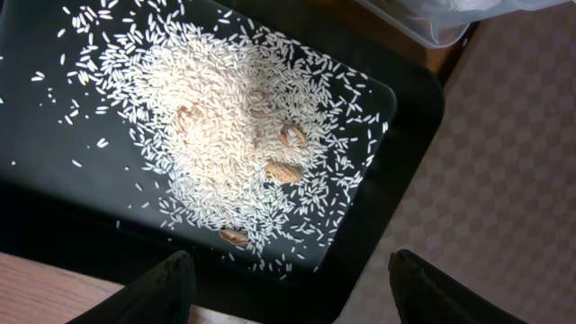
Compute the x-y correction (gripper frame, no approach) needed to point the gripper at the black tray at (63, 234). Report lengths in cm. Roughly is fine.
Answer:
left: 14 cm, then down: 5 cm
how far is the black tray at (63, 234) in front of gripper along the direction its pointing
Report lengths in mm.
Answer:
73 mm
